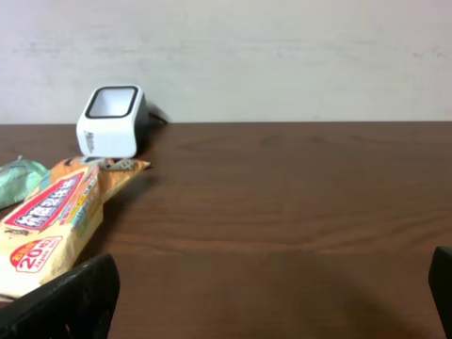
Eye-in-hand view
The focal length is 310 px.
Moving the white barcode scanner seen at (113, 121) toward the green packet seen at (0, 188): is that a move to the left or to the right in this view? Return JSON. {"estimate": "left"}
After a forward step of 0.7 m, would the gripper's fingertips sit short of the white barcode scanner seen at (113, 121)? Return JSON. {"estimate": false}
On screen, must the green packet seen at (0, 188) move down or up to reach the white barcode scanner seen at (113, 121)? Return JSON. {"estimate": "up"}
